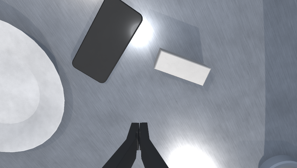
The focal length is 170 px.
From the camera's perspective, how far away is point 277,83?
322 mm

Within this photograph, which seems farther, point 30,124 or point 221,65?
point 30,124

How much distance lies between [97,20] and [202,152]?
0.334 m

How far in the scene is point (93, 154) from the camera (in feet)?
1.234

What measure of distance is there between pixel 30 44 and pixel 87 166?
27.6cm

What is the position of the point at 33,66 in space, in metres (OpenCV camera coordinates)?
(-0.207, -0.031, 0.310)

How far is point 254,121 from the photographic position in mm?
347

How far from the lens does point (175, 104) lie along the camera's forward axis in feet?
1.108

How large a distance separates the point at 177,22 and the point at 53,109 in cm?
27.8

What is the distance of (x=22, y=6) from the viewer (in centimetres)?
28.6

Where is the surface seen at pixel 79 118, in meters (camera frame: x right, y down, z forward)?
(-0.140, 0.070, 0.349)

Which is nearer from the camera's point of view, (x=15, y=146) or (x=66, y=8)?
(x=66, y=8)

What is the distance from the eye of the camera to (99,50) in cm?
29.9

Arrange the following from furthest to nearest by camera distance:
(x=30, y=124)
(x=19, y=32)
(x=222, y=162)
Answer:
(x=222, y=162) > (x=30, y=124) > (x=19, y=32)

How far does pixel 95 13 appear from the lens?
288 mm

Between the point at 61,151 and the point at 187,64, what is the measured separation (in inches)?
12.71

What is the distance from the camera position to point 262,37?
0.297m
